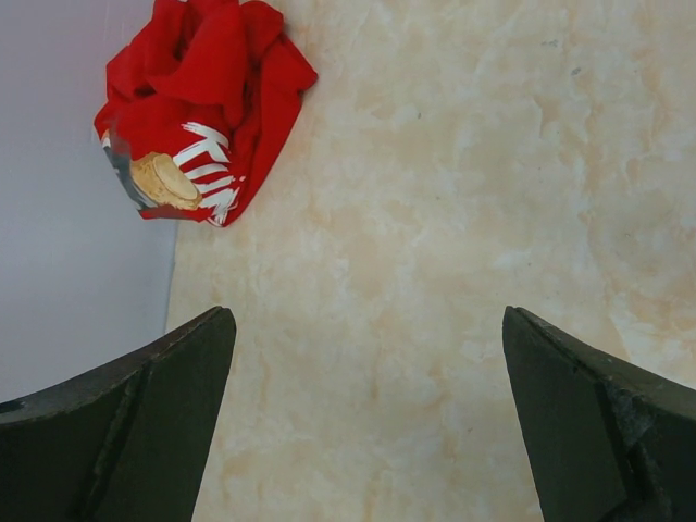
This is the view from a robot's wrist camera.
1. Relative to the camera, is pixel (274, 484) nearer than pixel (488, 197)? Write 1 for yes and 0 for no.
0
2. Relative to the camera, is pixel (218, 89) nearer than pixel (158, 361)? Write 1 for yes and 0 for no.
0
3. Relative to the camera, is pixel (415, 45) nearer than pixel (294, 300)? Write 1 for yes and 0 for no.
1
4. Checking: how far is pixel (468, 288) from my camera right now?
~0.316 meters.
